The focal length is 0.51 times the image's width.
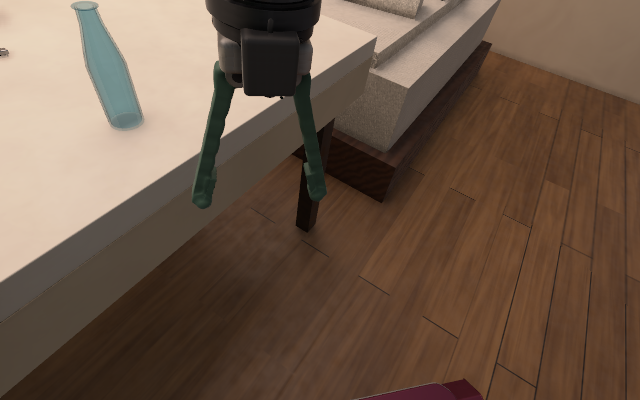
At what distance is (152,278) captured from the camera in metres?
1.14

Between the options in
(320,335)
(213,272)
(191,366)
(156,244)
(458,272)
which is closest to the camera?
(156,244)

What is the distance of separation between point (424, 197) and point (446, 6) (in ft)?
3.13

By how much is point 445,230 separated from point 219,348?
99.7 cm

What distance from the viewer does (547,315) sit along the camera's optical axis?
4.049 ft

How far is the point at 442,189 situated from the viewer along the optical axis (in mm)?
1613

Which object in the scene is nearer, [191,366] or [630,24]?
[191,366]

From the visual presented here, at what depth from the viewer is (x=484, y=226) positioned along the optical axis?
148.8cm

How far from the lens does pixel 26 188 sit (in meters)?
0.41

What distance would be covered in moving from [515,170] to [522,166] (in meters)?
0.07

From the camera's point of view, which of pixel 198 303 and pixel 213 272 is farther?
pixel 213 272

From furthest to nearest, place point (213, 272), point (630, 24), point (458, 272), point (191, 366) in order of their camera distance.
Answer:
point (630, 24), point (458, 272), point (213, 272), point (191, 366)

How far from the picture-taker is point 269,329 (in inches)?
42.46

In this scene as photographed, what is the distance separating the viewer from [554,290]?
1310mm

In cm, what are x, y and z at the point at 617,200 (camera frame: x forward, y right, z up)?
(171.9, 152.1, -0.3)

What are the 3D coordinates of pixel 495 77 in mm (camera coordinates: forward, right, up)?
(2484, 1297, 905)

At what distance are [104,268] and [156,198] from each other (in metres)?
0.11

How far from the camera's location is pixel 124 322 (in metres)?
1.04

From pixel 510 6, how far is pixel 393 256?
2.39 m

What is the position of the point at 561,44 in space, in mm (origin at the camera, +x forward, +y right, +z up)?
(2521, 1811, 1166)

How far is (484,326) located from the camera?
1.18 meters

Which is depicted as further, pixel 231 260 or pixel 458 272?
pixel 458 272

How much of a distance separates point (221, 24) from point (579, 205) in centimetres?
198.6
